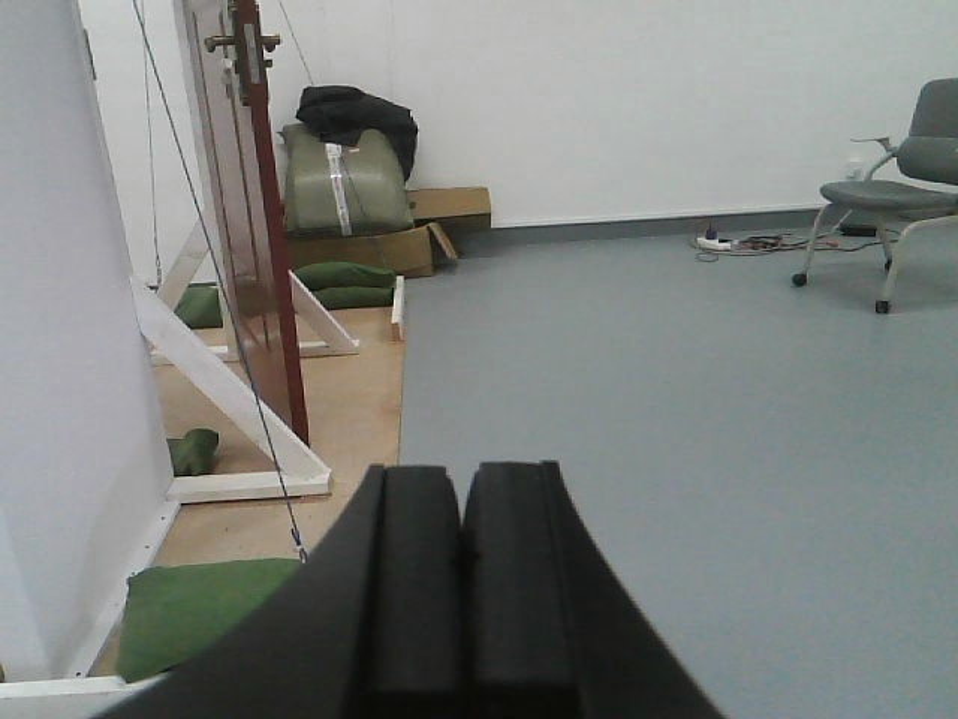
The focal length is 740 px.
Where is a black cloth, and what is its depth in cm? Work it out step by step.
Pixel: (337, 113)
Opposite edges: (301, 95), (415, 148)
Span in pixels = sqrt((415 - 301)**2 + (148 - 95)**2) = 126 px
Physical span ~ 61.6 cm
Distance from the camera = focal length * physical span / span in pixels = 740 * 61.6 / 126 = 361.8 cm
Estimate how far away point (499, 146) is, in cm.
403.1
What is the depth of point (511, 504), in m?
0.104
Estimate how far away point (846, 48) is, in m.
3.936
